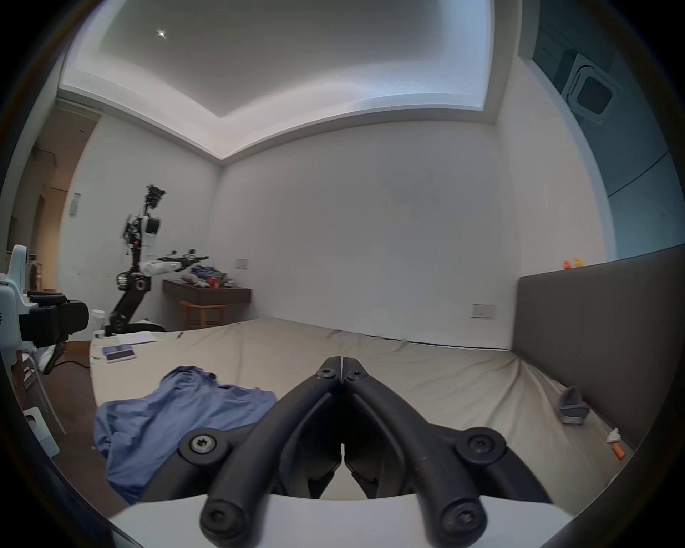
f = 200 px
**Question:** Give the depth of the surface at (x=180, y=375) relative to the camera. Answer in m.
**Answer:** 0.497 metres.

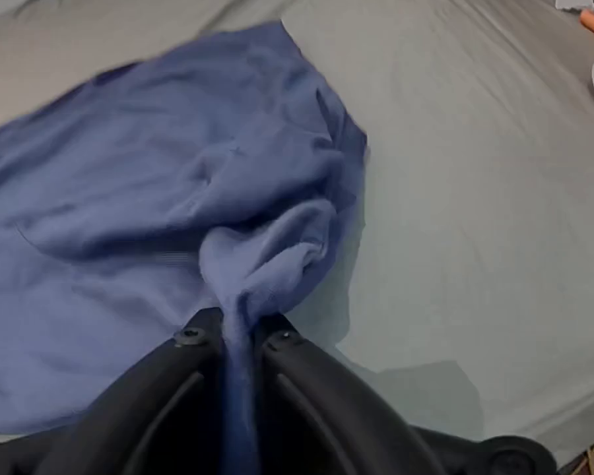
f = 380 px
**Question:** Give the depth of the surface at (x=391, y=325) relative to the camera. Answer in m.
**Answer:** 0.176 metres.

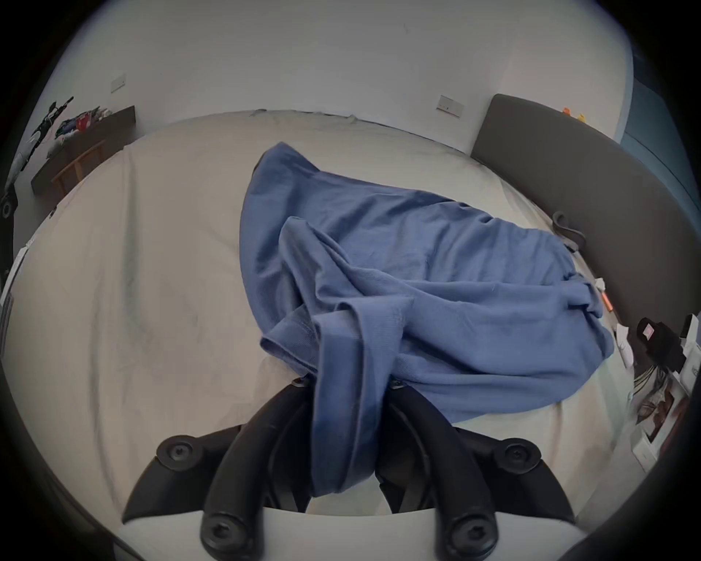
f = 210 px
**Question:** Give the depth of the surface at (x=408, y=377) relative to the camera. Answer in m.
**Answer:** 0.115 metres.

